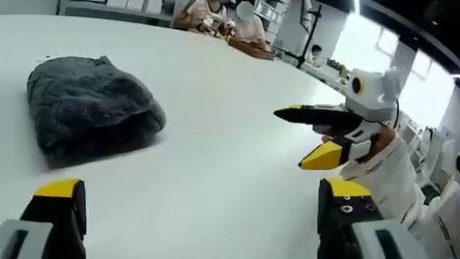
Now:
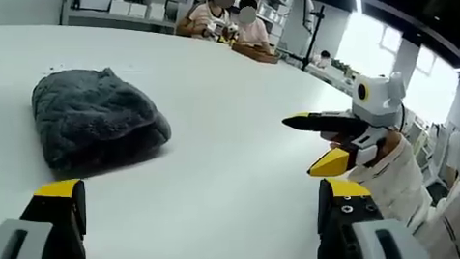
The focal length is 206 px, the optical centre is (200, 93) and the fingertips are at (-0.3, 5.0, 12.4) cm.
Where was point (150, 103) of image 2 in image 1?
[146, 91]
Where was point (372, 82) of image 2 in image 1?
[367, 76]
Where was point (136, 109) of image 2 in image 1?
[132, 96]
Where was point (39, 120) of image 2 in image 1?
[33, 105]
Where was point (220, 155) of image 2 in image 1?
[215, 146]
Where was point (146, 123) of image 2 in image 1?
[142, 110]
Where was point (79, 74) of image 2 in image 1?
[76, 61]
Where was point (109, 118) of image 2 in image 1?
[105, 104]
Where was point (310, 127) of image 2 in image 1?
[303, 119]
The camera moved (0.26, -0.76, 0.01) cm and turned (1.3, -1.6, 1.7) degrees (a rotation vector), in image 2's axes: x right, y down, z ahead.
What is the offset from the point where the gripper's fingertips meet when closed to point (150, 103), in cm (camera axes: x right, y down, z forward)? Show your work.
In image 1: (146, 91)
Lens distortion: small
Without the rotation = (146, 91) rotated by (-1.3, 1.6, -1.7) degrees = (152, 97)
Disparity in y = 97 − 103 = -6 px, too small to triangulate
Depth by eye ≈ 25.4 cm
Right of the camera ≈ -6.3 cm
Down from the camera ≈ 1.4 cm
Offset = (right, down, depth) − fingertips = (-6.3, 1.4, 25.4) − (-0.3, 5.0, 12.4) = (-6.0, -3.6, 13.0) cm
If I closed now, would that point be between the fingertips? no
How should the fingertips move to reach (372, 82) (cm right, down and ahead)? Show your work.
In image 1: (367, 76)
Lens distortion: too large to triangulate
Depth by eye ≈ 20.7 cm
Right of the camera ≈ 23.5 cm
Down from the camera ≈ -1.4 cm
Offset = (right, down, depth) − fingertips = (23.5, -1.4, 20.7) − (-0.3, 5.0, 12.4) = (23.8, -6.4, 8.3) cm
If I closed now, would that point be between the fingertips? no
